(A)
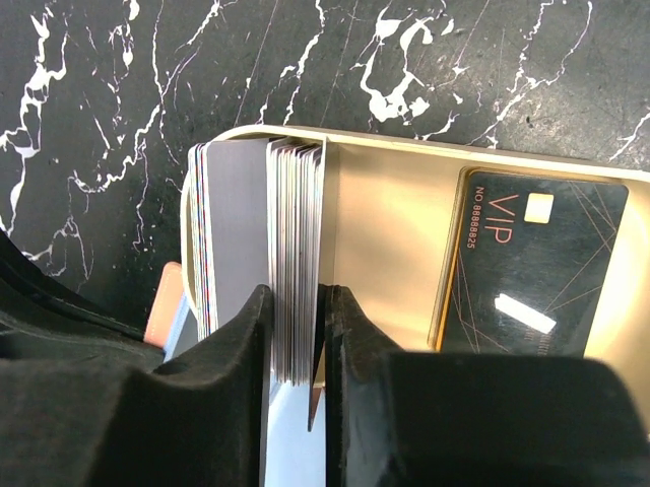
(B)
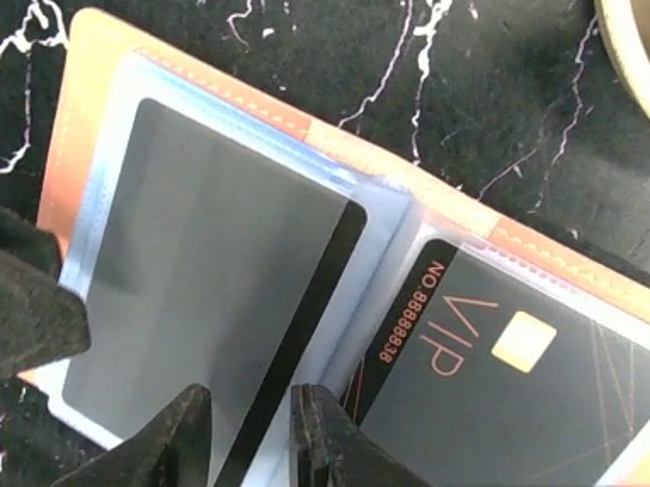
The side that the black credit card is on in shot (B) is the right.
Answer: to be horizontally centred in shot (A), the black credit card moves left.
